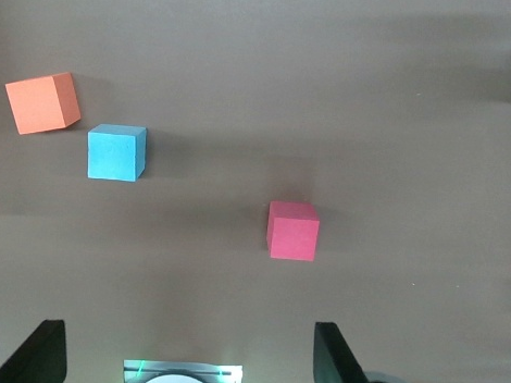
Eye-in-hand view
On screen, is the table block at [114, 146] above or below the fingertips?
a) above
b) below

a)

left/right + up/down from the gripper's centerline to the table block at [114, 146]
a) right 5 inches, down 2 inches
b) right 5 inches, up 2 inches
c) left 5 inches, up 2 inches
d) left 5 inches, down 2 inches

c)

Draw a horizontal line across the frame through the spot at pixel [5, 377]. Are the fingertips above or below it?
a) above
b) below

a)

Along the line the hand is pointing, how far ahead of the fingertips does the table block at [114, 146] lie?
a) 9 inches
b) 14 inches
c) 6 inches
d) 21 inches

b)

